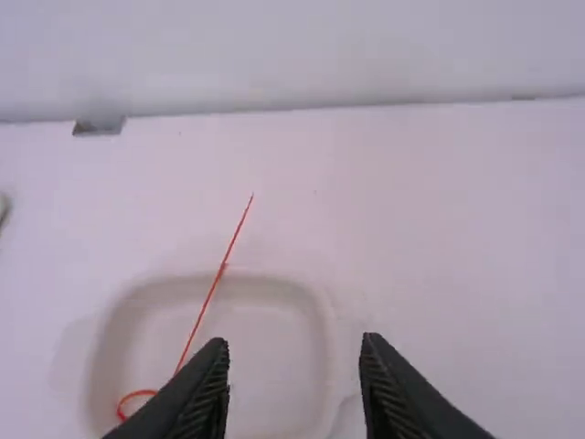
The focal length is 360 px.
Q1. camera to the spot at x=342, y=262 distance pls
A) 9.8 cm
B) 18.6 cm
C) 5.1 cm
D) 35.6 cm
A1. D

Q2. How far is the spot at x=100, y=314 from the spot at x=342, y=262?
A) 37.5 cm
B) 21.9 cm
A2. B

Q3. Would you say the spot at x=190, y=250 sits under 70 cm away from the camera?
A) Yes
B) No
A3. A

